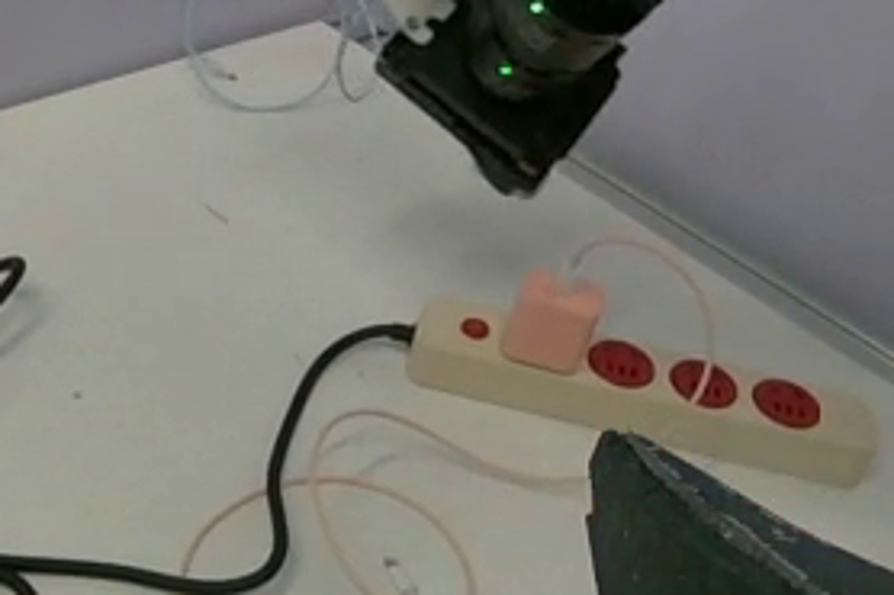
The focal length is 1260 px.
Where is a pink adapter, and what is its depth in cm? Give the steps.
Location: (551, 320)
Endpoints: (538, 369), (564, 280)
Size in pixels = sqrt((564 - 538)**2 + (369 - 280)**2) = 93 px
Real size ~ 5.0 cm
Distance from the camera = focal length * real size / size in pixels = 1260 * 5.0 / 93 = 67.7 cm
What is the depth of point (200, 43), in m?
0.945
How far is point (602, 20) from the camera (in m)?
0.498
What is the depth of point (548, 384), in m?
0.678
